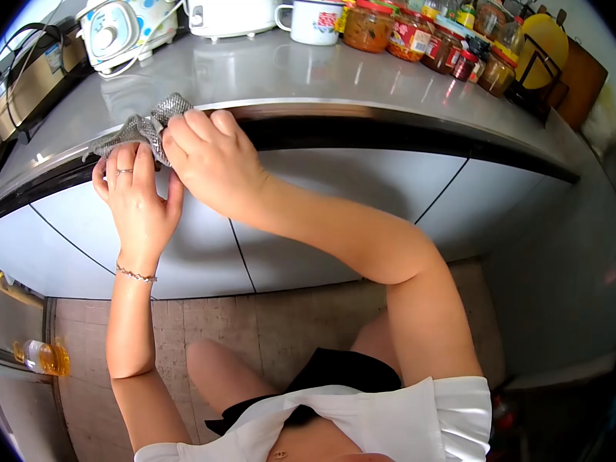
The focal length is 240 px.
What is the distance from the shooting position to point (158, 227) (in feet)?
0.644

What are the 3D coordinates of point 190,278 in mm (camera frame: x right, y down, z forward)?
(-370, 147, 668)

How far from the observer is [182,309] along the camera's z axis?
82.1 cm

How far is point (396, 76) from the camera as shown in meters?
0.400

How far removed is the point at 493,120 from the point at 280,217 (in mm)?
773

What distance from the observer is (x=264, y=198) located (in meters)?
0.208

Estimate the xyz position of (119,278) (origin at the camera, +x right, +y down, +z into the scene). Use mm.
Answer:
(-202, 50, 191)

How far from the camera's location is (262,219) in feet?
0.713

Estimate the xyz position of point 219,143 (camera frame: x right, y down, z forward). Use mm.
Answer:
(-73, -73, 178)

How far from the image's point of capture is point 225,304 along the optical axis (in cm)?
85.5

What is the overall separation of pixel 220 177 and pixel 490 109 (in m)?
0.763

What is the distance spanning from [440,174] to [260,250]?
21.88 inches

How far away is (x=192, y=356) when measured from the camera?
498 millimetres

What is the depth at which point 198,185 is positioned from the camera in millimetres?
188

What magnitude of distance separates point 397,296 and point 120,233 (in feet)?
1.010

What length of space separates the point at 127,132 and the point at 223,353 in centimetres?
54.6

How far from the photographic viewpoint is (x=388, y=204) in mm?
393

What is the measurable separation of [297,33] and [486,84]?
506 mm
